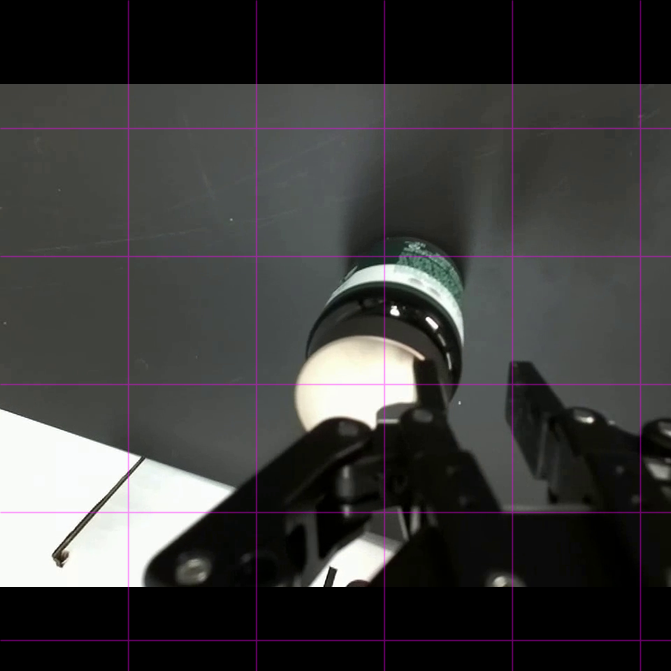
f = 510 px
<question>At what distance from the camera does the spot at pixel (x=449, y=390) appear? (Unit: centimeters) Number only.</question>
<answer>19.7</answer>
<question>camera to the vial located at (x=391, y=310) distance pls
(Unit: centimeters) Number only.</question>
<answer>20.1</answer>
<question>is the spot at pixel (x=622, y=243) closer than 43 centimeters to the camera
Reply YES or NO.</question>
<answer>YES.</answer>
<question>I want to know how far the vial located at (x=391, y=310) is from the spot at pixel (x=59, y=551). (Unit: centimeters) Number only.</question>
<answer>25.5</answer>
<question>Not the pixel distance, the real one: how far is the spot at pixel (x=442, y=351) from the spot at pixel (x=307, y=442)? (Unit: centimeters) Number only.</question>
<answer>10.0</answer>
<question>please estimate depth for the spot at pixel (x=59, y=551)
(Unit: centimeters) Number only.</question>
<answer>31.6</answer>
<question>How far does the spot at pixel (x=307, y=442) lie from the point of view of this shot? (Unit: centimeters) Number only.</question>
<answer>11.6</answer>
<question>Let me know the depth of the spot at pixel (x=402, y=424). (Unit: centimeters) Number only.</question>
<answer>12.1</answer>
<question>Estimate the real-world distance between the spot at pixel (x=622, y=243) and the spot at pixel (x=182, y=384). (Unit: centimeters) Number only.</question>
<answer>27.7</answer>
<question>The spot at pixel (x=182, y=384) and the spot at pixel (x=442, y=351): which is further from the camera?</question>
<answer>spot at pixel (x=182, y=384)</answer>
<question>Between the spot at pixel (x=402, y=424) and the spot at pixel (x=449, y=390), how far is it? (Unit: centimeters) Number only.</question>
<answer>8.1</answer>
